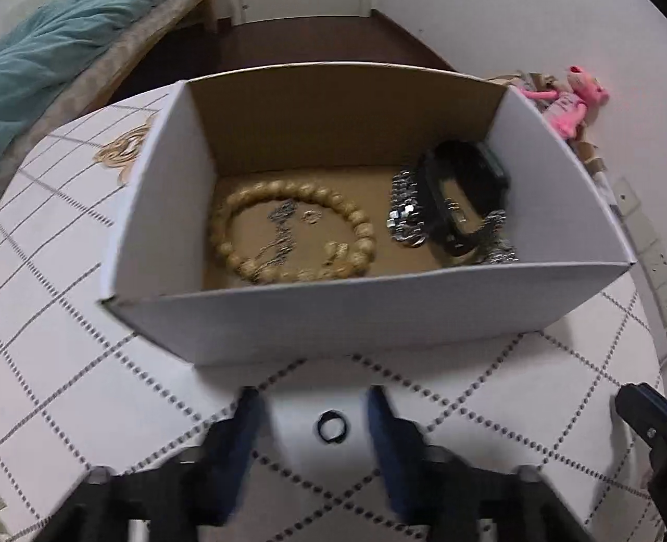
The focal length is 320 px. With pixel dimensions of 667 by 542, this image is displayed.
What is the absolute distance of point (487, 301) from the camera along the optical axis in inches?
3.68

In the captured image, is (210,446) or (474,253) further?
(474,253)

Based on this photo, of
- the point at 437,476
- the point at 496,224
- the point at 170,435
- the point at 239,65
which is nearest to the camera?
the point at 437,476

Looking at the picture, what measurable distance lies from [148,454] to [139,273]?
0.083 meters

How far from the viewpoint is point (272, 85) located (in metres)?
0.135

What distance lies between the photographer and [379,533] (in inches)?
3.69

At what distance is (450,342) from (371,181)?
100 millimetres

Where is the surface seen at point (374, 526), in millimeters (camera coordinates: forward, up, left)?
(95, -99, -18)

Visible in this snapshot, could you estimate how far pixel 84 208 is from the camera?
0.569 ft

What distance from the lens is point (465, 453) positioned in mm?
111

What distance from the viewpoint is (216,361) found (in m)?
0.119

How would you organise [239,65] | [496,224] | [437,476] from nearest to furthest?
[437,476] → [496,224] → [239,65]

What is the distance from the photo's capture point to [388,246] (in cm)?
15.9

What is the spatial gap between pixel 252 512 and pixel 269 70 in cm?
19.3

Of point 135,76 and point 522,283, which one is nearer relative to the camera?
point 522,283

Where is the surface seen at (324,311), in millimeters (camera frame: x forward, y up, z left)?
(83, -11, 2)

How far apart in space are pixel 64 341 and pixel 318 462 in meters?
0.147

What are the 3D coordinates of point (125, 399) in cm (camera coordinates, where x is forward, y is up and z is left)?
(11.4, -5.6, 9.5)

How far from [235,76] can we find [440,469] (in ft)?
0.567

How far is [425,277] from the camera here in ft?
0.238

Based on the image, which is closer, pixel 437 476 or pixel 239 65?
pixel 437 476

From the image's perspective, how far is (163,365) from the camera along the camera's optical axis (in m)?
0.125

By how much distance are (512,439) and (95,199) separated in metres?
0.288
